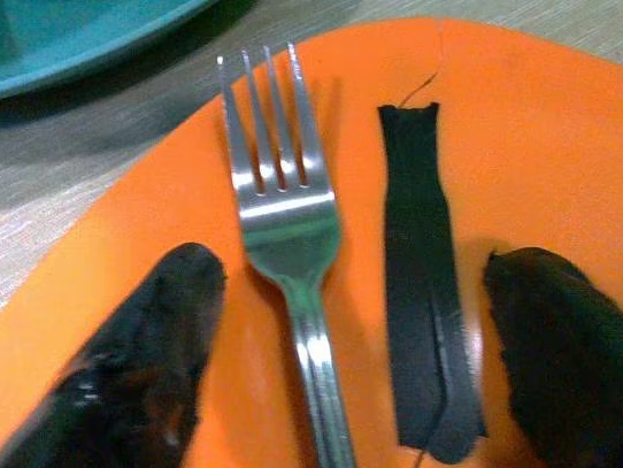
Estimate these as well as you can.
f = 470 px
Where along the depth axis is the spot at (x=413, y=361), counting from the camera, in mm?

About 96mm.

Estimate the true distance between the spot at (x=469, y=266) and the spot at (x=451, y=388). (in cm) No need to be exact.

I get 3cm.

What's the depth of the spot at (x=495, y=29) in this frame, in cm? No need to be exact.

Close to 13cm.

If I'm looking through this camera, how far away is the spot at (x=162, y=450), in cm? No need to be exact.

I'd estimate 7cm.

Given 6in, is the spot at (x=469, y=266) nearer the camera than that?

yes

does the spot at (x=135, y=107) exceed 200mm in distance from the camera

no

